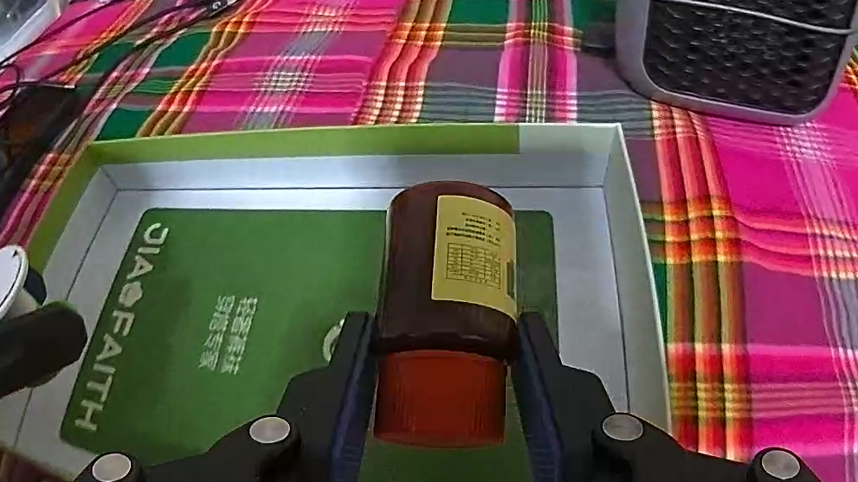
dist the brown bottle seen at (444, 322) to the box seen at (180, 235) - 163 mm.
width (the brown bottle) - 29 mm.
the yellow label camera range - 112 mm.
closest to lens, the brown bottle or the box seen at (180, 235) - The brown bottle.
